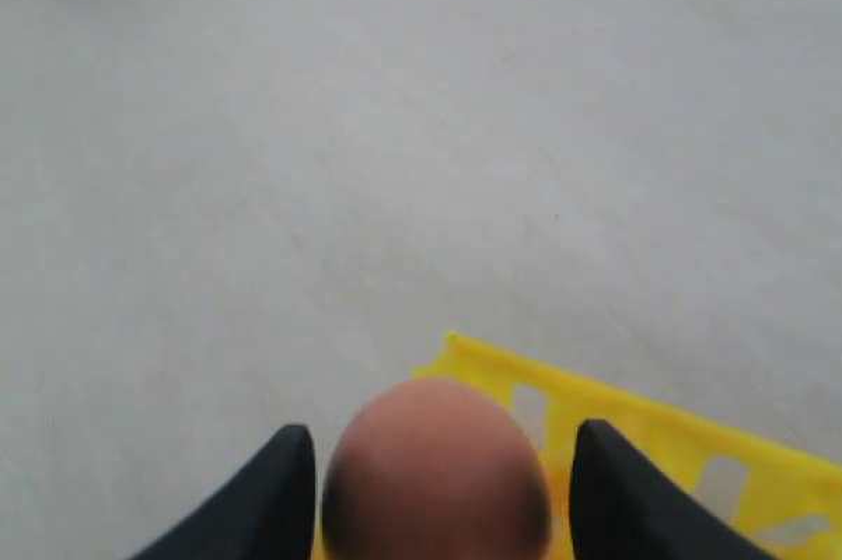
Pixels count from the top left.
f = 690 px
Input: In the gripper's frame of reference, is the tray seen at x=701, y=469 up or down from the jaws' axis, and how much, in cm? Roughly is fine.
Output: 4 down
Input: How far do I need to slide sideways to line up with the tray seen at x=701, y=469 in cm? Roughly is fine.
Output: 7 to the right
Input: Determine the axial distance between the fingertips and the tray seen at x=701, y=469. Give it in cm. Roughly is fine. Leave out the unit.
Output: 5
